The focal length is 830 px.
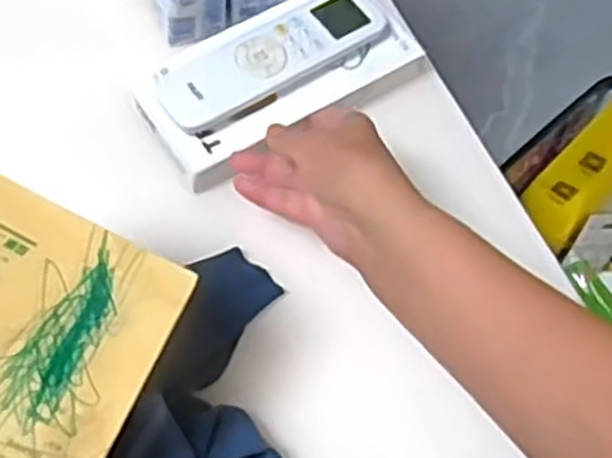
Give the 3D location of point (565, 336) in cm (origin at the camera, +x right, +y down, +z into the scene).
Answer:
(11.2, 4.7, 37.5)

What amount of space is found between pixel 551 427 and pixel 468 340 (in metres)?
0.05

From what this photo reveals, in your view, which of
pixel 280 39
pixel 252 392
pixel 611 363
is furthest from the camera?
pixel 280 39

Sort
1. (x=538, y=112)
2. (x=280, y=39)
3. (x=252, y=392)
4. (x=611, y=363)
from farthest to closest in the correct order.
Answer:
(x=538, y=112) → (x=280, y=39) → (x=252, y=392) → (x=611, y=363)

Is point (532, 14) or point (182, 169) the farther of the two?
point (532, 14)

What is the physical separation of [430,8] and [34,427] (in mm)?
990

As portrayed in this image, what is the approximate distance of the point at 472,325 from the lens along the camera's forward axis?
1.300ft

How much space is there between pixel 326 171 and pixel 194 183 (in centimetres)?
13.4

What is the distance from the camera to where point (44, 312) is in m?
0.37

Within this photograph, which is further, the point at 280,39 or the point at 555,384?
the point at 280,39

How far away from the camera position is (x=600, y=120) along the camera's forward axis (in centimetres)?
72.2

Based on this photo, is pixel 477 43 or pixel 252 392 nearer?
pixel 252 392

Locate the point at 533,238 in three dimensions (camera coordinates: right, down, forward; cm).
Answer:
(15.0, 0.6, 57.2)

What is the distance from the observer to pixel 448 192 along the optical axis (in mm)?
575

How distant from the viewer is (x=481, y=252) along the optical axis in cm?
40.8

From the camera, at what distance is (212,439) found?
0.46 meters

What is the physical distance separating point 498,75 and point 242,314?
2.517 ft

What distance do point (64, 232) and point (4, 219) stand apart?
2.8cm

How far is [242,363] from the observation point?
508 mm

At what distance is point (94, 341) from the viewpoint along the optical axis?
371 mm

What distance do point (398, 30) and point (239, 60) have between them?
0.414 feet

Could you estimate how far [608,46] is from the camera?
4.064ft

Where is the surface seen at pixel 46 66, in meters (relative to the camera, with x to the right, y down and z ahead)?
(-0.197, -0.123, 0.606)
